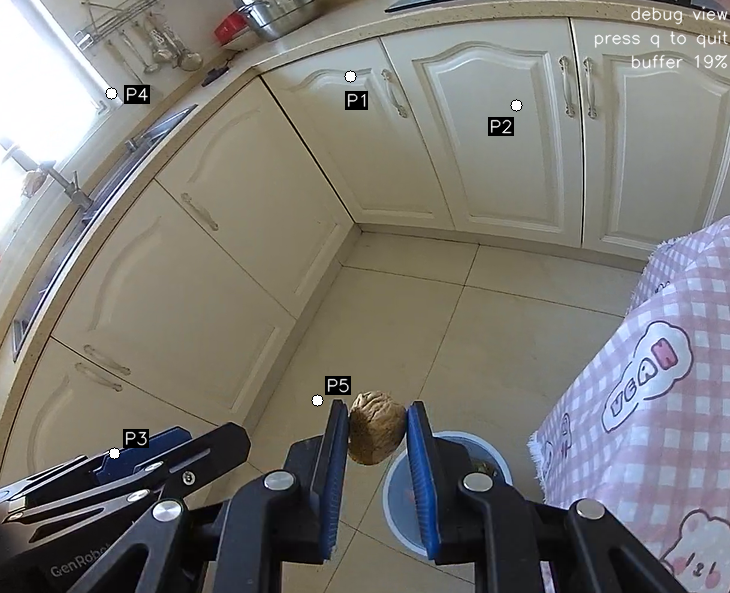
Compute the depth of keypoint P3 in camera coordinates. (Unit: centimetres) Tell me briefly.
Depth: 14.0 cm.
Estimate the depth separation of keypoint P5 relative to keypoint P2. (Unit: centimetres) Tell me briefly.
Keypoint P5 sits 44.8 cm further back.
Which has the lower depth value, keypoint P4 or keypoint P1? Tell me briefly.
Pretty sure it's keypoint P1.
